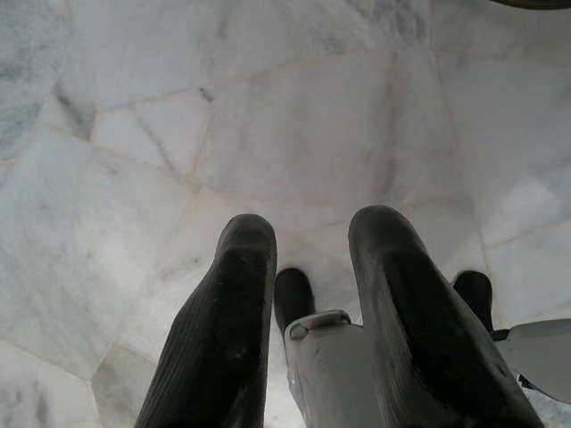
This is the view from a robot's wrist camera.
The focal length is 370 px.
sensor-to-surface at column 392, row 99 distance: 67 cm.
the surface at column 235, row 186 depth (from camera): 65 cm.
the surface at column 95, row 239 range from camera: 65 cm.
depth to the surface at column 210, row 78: 66 cm.
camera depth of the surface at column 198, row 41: 66 cm.
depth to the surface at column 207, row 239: 65 cm.
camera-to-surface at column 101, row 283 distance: 65 cm.
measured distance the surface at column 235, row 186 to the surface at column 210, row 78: 20 cm.
